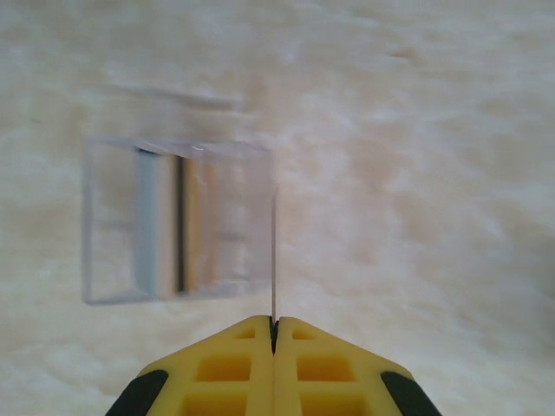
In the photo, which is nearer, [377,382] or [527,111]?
[377,382]

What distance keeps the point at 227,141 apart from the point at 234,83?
48 mm

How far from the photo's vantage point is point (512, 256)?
10.90 inches

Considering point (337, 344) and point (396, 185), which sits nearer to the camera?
point (337, 344)

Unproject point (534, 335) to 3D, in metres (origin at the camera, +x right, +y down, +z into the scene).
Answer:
(0.214, 0.102, 0.275)

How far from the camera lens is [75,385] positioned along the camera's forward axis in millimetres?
261

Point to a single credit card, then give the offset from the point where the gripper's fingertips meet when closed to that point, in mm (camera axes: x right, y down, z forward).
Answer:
[273, 251], offset (1, -2, 177)

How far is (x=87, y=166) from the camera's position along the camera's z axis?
26.8 cm

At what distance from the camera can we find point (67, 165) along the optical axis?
26.8cm

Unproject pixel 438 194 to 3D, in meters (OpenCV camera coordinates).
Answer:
(0.136, -0.013, 0.277)

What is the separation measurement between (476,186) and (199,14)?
0.268 metres

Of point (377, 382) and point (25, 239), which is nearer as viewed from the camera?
point (377, 382)

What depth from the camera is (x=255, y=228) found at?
271 millimetres

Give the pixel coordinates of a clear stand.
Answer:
[108, 225]

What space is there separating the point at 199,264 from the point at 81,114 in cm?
16.1

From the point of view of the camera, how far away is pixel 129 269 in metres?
0.266

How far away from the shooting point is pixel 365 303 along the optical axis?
0.271 m

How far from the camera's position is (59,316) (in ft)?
0.861

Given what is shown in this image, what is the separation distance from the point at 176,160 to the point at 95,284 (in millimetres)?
132
